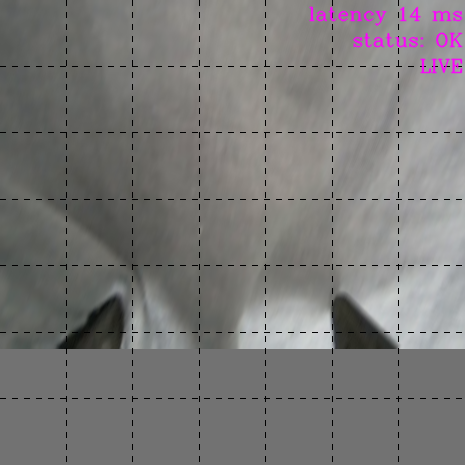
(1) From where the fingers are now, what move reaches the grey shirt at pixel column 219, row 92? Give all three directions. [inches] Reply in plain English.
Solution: To touch the grey shirt at pixel column 219, row 92, the robot must shift its gripper 0.1 inches to the left, 2.8 inches up and 0.6 inches forward.
